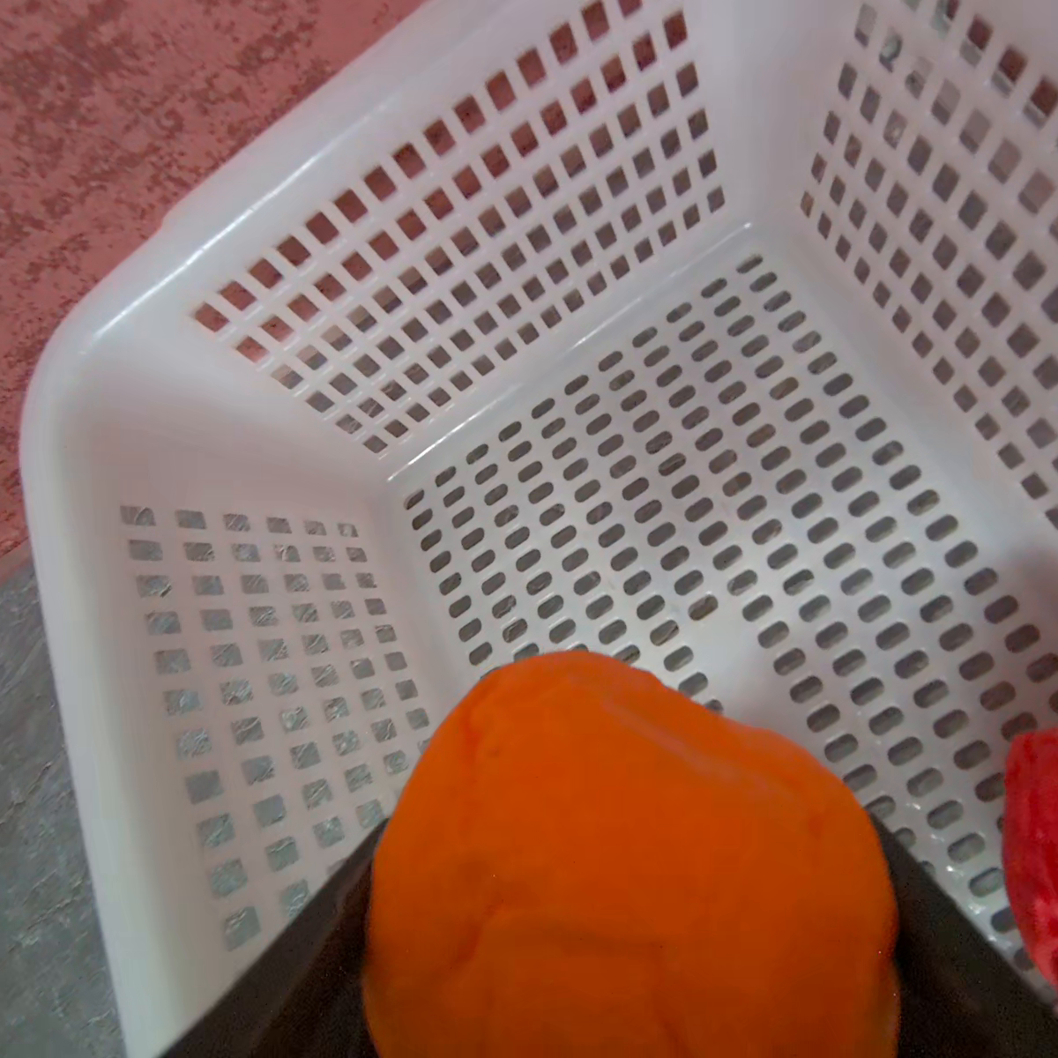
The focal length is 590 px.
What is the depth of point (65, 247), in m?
0.216
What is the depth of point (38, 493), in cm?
15.3
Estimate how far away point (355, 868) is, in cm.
8.0
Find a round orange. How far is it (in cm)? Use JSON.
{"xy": [625, 762], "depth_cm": 7.1}
